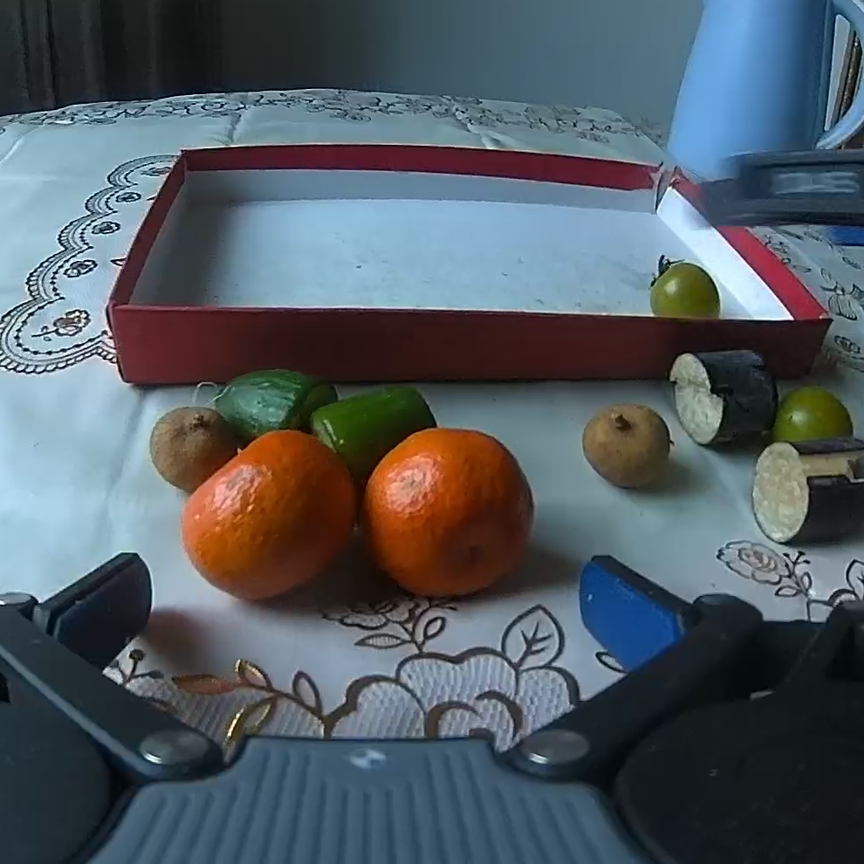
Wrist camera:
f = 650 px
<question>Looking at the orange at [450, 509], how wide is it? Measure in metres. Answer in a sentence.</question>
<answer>In reality, the orange at [450, 509] is 0.043 m wide.</answer>
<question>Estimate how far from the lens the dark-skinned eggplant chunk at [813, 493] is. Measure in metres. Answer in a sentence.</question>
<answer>From where the picture was taken, the dark-skinned eggplant chunk at [813, 493] is about 0.168 m away.</answer>
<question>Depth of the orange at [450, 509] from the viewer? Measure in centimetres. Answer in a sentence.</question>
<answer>The camera is separated from the orange at [450, 509] by 15.1 cm.</answer>
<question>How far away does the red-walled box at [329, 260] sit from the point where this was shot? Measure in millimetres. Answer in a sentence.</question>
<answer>From the viewpoint of this photo, the red-walled box at [329, 260] is 316 mm away.</answer>
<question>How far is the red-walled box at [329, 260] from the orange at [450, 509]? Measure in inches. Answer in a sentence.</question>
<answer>Measured point to point, the red-walled box at [329, 260] and the orange at [450, 509] are 7.7 in apart.</answer>
